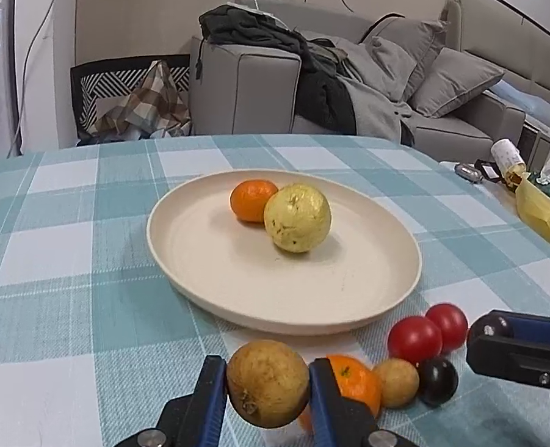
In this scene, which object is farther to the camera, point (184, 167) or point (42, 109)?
point (42, 109)

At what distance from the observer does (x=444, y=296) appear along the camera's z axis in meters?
0.263

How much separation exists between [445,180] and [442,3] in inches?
77.57

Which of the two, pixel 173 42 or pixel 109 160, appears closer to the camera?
pixel 109 160

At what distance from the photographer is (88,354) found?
7.03 inches

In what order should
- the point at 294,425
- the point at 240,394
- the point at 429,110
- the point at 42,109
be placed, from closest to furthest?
the point at 240,394, the point at 294,425, the point at 42,109, the point at 429,110

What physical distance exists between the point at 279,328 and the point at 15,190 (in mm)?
321

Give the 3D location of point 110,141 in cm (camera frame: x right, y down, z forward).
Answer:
(-69.4, -36.5, 146.8)

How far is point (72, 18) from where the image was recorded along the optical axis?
116.7 centimetres

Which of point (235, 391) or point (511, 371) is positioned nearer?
point (235, 391)

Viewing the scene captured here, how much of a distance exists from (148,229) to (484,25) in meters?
2.461

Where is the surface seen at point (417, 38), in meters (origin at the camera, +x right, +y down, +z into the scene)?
(0.576, -0.774, 1.330)

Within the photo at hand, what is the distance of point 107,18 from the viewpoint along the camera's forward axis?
4.332ft

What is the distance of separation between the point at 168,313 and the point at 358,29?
1827 millimetres

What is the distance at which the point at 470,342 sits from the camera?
150 mm

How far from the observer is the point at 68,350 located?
177 millimetres

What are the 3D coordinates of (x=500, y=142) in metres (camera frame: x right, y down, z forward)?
(0.537, -0.209, 0.771)

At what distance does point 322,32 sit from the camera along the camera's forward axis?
63.25 inches

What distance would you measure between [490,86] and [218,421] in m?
1.816

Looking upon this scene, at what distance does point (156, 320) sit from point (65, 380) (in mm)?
66

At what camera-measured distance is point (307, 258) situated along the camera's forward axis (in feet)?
0.909

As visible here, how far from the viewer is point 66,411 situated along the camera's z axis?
0.477ft

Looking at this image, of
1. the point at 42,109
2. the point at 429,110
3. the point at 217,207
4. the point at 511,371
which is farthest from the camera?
the point at 429,110
